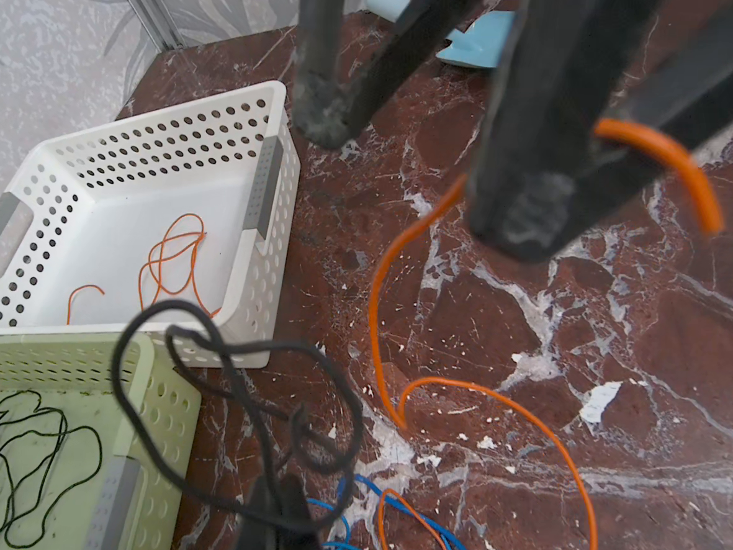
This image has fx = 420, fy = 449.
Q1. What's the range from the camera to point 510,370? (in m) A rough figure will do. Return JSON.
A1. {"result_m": 0.27}

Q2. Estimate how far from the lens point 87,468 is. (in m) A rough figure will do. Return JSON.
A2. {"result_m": 0.28}

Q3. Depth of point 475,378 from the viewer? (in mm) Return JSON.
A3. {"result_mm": 271}

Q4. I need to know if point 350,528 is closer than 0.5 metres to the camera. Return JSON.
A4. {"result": true}

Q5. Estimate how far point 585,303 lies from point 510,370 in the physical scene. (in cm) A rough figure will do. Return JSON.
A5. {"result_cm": 6}

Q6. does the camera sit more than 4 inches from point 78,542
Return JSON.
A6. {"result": true}

